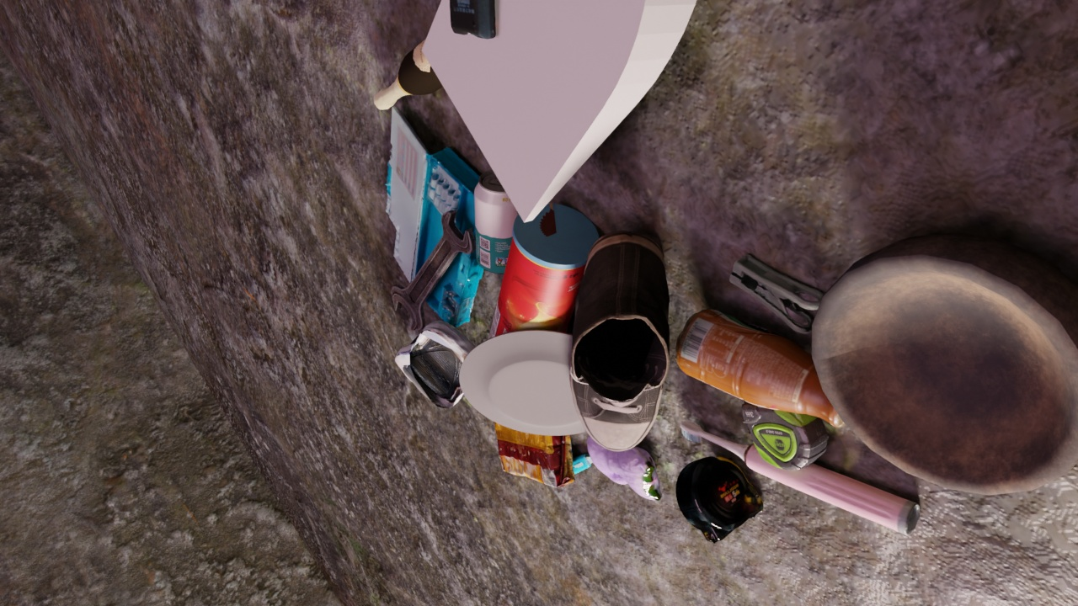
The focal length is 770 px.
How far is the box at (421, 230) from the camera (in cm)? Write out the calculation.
Opposite edges: (393, 109), (460, 326)
True size ~ 27.0 cm
Size in pixels = sqrt((460 - 393)**2 + (326 - 109)**2) = 227 px
Distance = focal length * true size / size in pixels = 770 * 27.0 / 227 = 91.6 cm
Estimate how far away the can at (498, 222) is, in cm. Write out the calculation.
Opposite edges: (491, 171), (495, 273)
True size ~ 10.5 cm
Size in pixels = sqrt((495 - 491)**2 + (273 - 171)**2) = 102 px
Distance = focal length * true size / size in pixels = 770 * 10.5 / 102 = 79.3 cm
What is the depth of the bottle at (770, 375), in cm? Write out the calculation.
Opposite edges: (676, 358), (844, 424)
True size ~ 13.9 cm
Size in pixels = sqrt((844 - 676)**2 + (424 - 358)**2) = 180 px
Distance = focal length * true size / size in pixels = 770 * 13.9 / 180 = 59.5 cm
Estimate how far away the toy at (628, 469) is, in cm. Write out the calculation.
Opposite edges: (586, 443), (659, 482)
True size ~ 9.0 cm
Size in pixels = sqrt((659 - 586)**2 + (482 - 443)**2) = 83 px
Distance = focal length * true size / size in pixels = 770 * 9.0 / 83 = 83.5 cm
